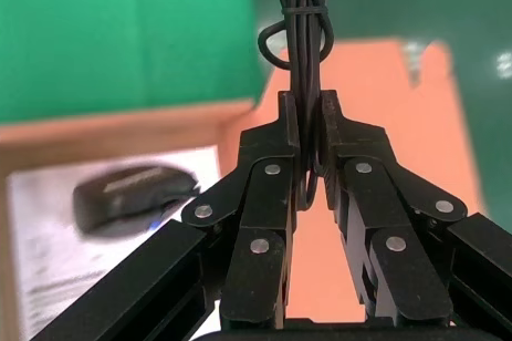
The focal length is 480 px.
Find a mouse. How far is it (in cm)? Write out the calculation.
Location: (133, 192)
Edge pixels: (73, 209), (193, 177)
Apparent span = √((193 − 73)² + (209 − 177)²) = 124 px
True span ≈ 8.5 cm
Distance = focal length × true span ÷ apparent span = 480 × 8.5 ÷ 124 = 32.9 cm
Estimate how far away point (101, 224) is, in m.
0.32
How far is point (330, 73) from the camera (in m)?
0.39
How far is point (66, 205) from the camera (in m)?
0.32
